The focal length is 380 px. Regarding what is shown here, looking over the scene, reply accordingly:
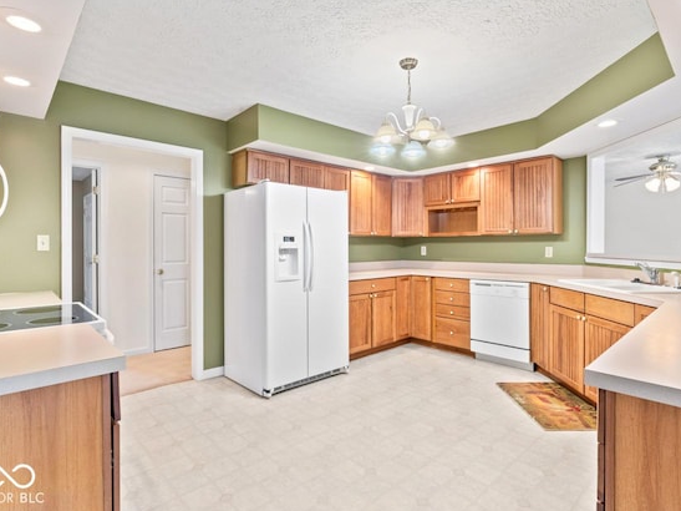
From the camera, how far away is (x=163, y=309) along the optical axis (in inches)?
184

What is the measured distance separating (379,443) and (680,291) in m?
2.25

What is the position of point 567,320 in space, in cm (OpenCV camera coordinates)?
(195, 56, 325)

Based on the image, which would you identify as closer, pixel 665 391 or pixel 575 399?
pixel 665 391

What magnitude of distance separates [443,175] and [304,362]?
285 centimetres

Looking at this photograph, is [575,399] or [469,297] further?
[469,297]

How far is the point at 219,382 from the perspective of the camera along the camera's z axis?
142 inches

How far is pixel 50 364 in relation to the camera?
108 centimetres

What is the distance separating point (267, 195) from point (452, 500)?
244 cm

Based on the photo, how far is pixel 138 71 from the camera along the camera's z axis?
2.79m

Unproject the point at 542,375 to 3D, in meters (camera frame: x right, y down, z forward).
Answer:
(1.94, 1.15, 3.65)

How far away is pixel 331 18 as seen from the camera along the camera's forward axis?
2163 mm

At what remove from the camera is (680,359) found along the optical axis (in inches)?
40.7

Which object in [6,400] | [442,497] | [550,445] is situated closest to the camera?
[6,400]

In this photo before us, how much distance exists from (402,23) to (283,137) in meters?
1.63

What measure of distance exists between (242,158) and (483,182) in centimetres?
268

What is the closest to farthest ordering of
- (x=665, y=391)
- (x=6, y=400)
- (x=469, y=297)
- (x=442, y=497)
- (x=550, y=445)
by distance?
(x=665, y=391), (x=6, y=400), (x=442, y=497), (x=550, y=445), (x=469, y=297)

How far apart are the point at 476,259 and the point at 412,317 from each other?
1.08m

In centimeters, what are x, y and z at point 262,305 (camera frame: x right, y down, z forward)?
(-65, 42, 325)

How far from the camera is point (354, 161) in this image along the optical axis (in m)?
4.21

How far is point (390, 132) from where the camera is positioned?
8.61 feet

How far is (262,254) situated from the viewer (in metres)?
3.24

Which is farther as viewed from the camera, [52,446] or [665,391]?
[52,446]
